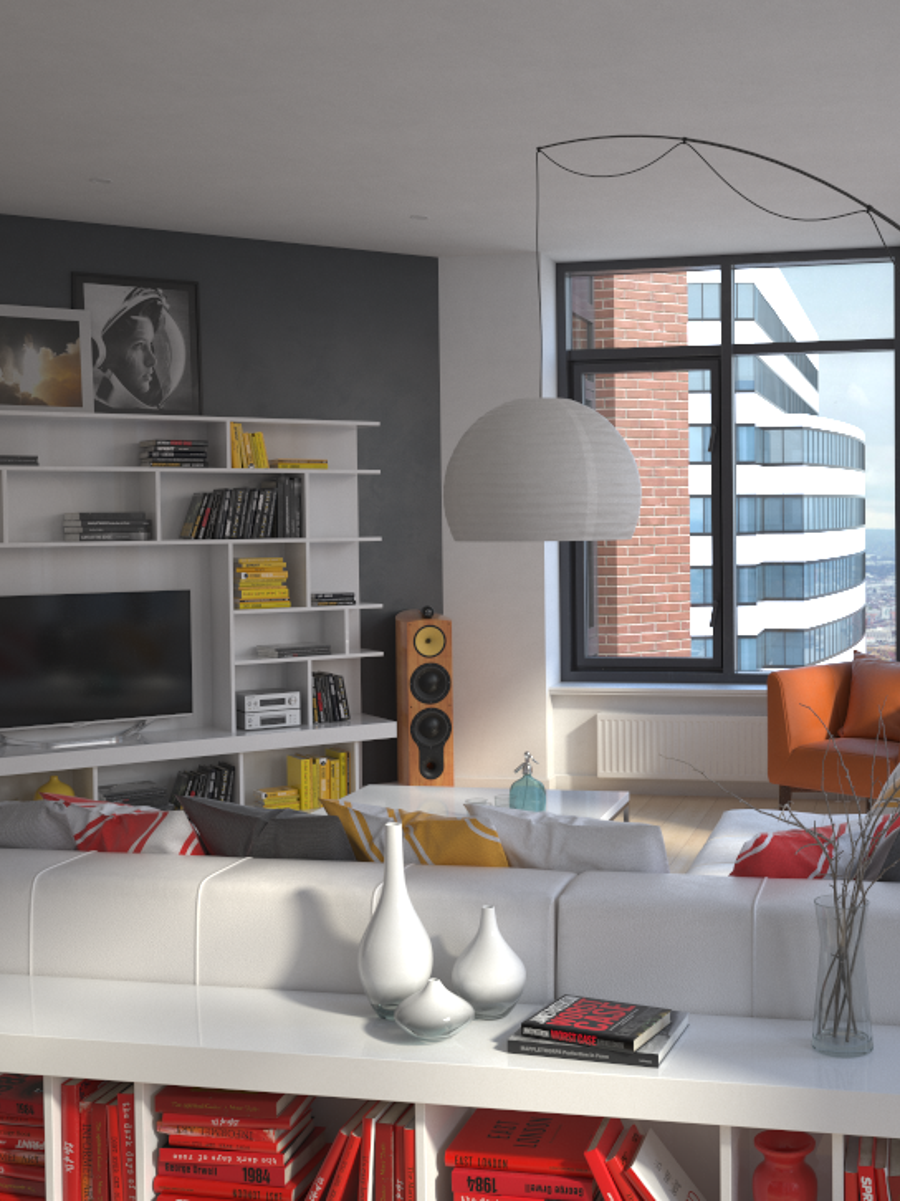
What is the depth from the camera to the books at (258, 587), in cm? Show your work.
Opposite edges: (236, 587), (288, 588)
Real span across the line of sight ≈ 26.3 cm
Apparent span = √((288 − 236)² + (588 − 587)²) = 52 px
Focal length ≈ 1470 px
Distance from the camera = focal length × real span ÷ apparent span = 1470 × 26.3 ÷ 52 = 743.5 cm
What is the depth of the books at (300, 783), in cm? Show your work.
Opposite edges: (298, 755), (304, 810)
Real span across the line of sight ≈ 28.5 cm
Apparent span = √((304 − 298)² + (810 − 755)²) = 55 px
Distance from the camera = focal length × real span ÷ apparent span = 1470 × 28.5 ÷ 55 = 761.7 cm
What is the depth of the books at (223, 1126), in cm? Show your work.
Opposite edges: (156, 1129), (309, 1114)
Real span across the line of sight ≈ 32.1 cm
Apparent span = √((309 − 156)² + (1129 − 1114)²) = 154 px
Distance from the camera = focal length × real span ÷ apparent span = 1470 × 32.1 ÷ 154 = 306.4 cm
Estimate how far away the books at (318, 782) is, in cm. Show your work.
Opposite edges: (318, 756), (318, 807)
Real span across the line of sight ≈ 26.2 cm
Apparent span = 807 − 756 = 51 px
Distance from the camera = focal length × real span ÷ apparent span = 1470 × 26.2 ÷ 51 = 755.2 cm
